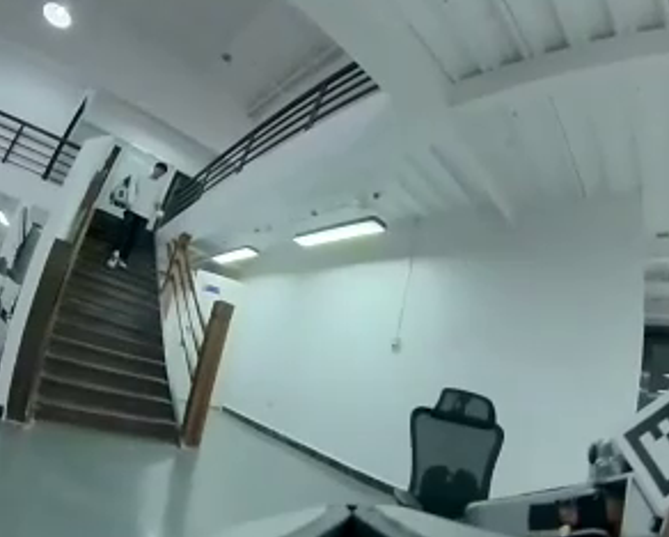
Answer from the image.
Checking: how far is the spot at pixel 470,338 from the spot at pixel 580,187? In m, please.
1.45 m
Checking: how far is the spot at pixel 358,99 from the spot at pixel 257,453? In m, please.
3.35 m
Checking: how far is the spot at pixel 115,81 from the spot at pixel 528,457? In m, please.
8.12 m
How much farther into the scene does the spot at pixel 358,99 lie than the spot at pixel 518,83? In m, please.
1.39 m
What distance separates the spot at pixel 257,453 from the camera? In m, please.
2.95 m
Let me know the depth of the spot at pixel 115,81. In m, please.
5.71 m
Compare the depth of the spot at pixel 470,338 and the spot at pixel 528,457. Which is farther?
The spot at pixel 470,338
